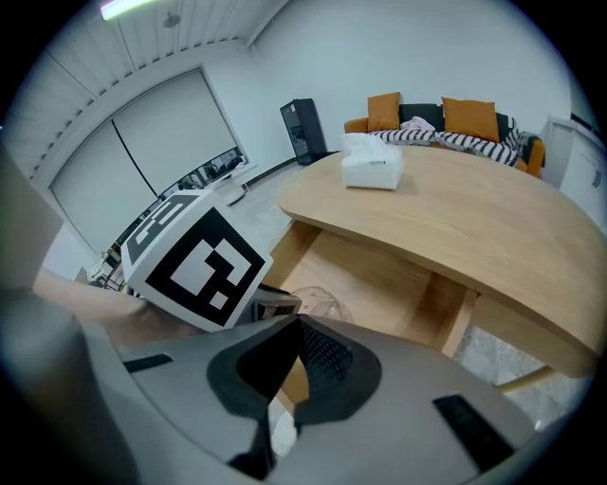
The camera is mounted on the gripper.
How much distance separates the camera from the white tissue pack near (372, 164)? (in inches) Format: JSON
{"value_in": 7.8}
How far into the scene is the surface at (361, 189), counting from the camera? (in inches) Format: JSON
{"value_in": 9.4}
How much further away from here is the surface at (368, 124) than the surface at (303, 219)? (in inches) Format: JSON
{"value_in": 37.5}
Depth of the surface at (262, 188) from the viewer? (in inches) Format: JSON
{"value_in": 85.1}
